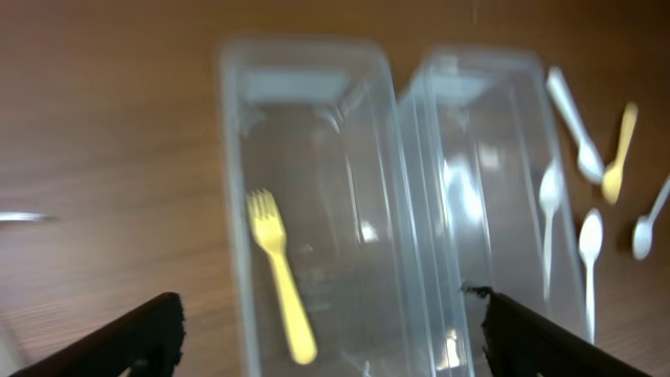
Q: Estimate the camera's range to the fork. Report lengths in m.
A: 0.311 m.
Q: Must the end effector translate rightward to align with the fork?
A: No.
